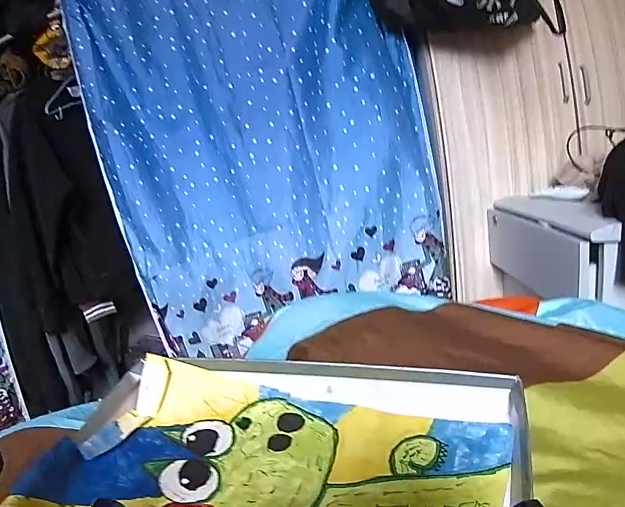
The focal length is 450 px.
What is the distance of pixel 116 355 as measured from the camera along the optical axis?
4.023ft

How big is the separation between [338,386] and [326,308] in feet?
0.572

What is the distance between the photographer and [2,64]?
2.839 feet

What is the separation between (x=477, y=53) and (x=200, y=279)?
78.8cm

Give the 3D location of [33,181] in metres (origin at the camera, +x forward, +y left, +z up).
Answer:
(0.880, 0.622, 0.205)

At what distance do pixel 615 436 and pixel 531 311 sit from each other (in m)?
0.302

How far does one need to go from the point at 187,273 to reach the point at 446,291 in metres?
0.538

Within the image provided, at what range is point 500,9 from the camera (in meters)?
0.715

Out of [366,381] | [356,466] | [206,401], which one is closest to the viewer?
[356,466]

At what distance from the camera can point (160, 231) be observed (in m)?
0.894

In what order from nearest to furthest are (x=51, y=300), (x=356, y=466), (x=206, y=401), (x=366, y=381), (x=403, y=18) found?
(x=356, y=466), (x=366, y=381), (x=206, y=401), (x=403, y=18), (x=51, y=300)

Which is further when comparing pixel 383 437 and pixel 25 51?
pixel 25 51

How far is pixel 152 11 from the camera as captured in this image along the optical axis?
83.5 centimetres

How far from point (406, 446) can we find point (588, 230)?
48.3 cm

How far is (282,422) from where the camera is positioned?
343 mm

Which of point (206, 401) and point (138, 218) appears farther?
point (138, 218)

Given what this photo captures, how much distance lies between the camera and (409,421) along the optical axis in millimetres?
317

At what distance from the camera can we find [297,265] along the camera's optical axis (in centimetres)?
91.0

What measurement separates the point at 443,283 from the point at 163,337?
0.613 m

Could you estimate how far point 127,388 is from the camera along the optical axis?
0.388m

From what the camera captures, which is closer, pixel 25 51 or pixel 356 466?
pixel 356 466

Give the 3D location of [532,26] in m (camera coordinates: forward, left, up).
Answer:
(0.877, -0.495, 0.575)

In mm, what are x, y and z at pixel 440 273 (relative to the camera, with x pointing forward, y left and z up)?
(913, -265, -36)
